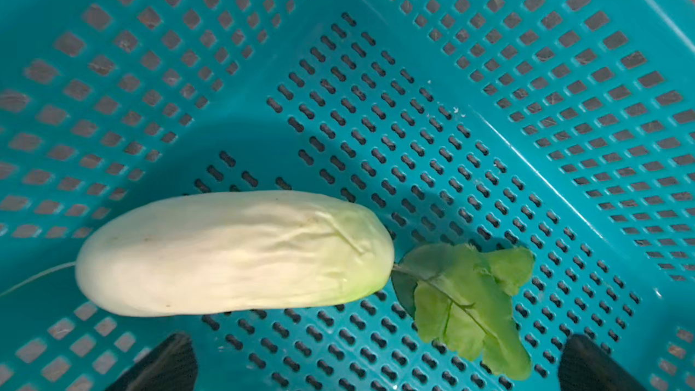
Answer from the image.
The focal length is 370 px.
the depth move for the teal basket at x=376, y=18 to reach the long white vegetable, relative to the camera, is closer
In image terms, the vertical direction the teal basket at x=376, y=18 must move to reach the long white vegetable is down.
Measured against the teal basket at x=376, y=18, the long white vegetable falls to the left in the image.
